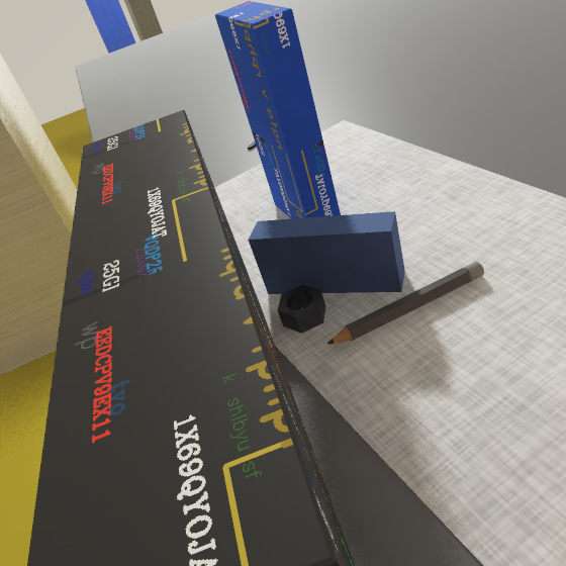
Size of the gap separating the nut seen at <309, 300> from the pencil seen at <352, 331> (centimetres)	1.8 centimetres
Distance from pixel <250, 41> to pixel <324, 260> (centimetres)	13.9 centimetres
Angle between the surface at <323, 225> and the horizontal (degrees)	0 degrees
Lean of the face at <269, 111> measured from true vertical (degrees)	0 degrees
